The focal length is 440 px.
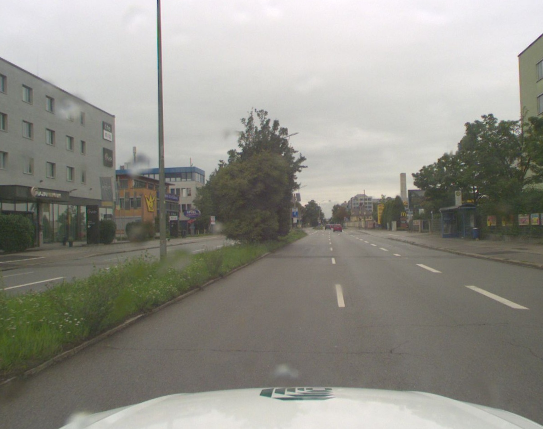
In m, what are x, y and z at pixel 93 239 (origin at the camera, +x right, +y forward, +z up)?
(-16.02, 40.70, -2.25)

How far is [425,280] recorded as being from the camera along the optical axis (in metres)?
11.9

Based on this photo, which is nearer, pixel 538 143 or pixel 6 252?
pixel 538 143

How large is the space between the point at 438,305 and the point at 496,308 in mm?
1013

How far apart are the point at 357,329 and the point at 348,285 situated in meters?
4.82

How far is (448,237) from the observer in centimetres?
3726

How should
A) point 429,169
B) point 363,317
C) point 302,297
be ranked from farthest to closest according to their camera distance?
point 429,169, point 302,297, point 363,317

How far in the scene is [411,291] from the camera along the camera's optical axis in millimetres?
9927

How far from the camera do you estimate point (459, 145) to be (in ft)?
119

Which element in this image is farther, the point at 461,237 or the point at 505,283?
the point at 461,237

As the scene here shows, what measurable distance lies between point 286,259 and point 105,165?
39563mm

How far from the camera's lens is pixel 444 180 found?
121 feet

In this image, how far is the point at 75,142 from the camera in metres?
47.1

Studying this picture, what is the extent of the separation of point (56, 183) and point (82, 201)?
4.92m

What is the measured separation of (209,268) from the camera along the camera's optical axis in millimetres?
12329

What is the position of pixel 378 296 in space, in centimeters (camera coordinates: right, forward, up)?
(230, 926, -173)

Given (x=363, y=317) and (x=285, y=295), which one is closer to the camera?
(x=363, y=317)

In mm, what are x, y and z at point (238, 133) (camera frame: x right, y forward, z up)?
(-2000, 27846, 5031)

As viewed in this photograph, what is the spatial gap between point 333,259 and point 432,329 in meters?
12.8

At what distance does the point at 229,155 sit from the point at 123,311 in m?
21.4

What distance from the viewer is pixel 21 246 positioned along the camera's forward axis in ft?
102

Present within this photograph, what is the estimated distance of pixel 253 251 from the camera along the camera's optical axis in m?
20.5

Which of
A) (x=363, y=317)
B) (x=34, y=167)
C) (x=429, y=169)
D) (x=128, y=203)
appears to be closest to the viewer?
(x=363, y=317)
